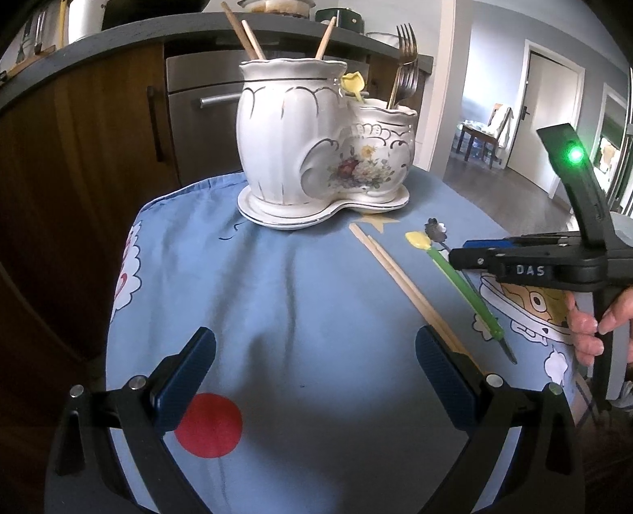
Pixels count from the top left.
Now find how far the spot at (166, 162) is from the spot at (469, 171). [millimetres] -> 2644 millimetres
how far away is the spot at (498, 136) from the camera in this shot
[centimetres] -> 207.0 centimetres
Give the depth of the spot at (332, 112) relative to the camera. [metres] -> 0.160 metres
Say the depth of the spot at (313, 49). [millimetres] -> 472 millimetres
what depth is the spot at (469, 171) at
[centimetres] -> 212.7 centimetres
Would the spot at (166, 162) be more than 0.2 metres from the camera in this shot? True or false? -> true
